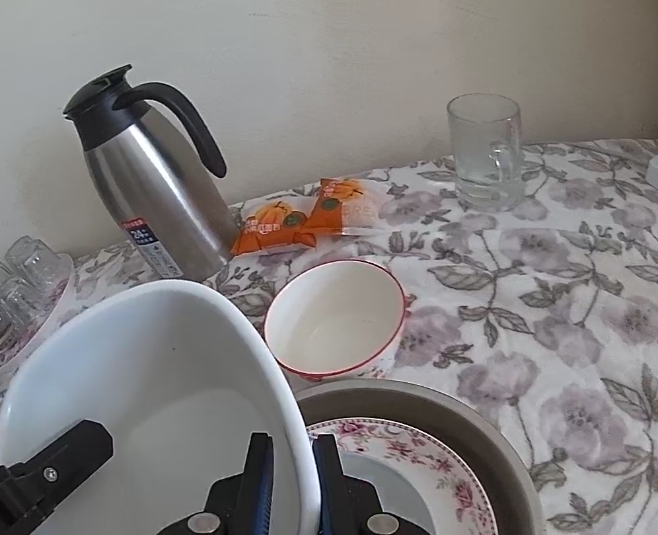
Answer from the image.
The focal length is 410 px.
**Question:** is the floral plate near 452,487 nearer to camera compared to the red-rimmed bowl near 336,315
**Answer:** yes

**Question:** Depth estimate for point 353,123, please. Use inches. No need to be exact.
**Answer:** It's roughly 22in from the lens.

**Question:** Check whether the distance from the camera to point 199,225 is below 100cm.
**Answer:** yes

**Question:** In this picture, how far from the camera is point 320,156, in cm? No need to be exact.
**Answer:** It's 58cm away.

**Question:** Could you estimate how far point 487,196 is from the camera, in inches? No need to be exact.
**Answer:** It's about 17in away.

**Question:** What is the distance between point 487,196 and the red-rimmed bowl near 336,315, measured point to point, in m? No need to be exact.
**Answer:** Straight line: 0.22m.

